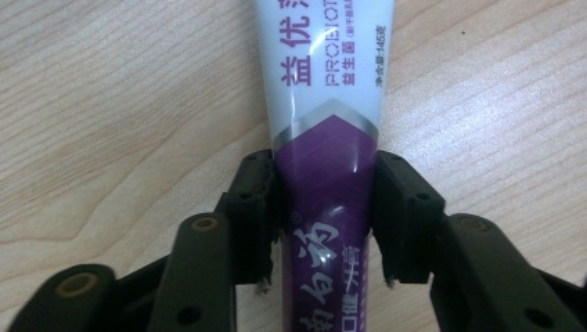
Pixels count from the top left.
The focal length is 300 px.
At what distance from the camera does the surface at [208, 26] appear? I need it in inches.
It's roughly 3.7 in from the lens.
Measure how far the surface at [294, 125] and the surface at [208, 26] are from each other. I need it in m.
Somewhere around 0.049 m.
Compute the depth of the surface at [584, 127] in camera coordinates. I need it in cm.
It's 10.3 cm away.
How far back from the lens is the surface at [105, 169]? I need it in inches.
It's about 4.2 in away.
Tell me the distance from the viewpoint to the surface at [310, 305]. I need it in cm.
The surface at [310, 305] sits about 8.2 cm away.
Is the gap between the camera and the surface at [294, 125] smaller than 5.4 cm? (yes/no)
no
